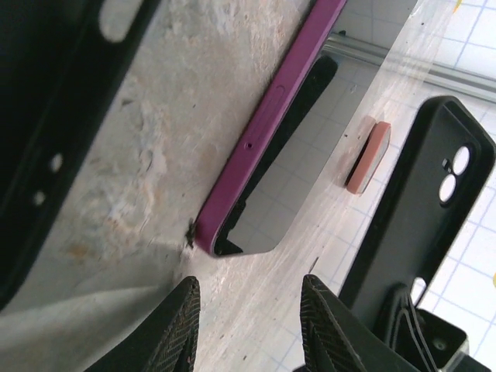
whats the distance to the purple phone at (229,218) from the gripper fingers
Answer in millimetres. Roughly is fine.
26 mm
How far does the pink-cased phone at (246,154) lie from the point of view of this shot, in millimetres? Roughly is fine.
84 mm
If the end effector should aim straight at the pink-cased phone at (246,154), what in-plane move is needed, in millimetres? Roughly is fine.
Left by 1 mm, up by 43 mm
